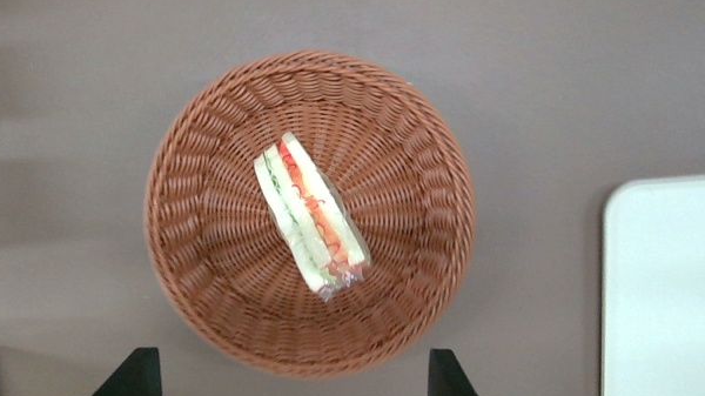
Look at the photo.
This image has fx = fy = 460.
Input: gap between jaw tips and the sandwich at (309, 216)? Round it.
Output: Around 20 cm, I'd say.
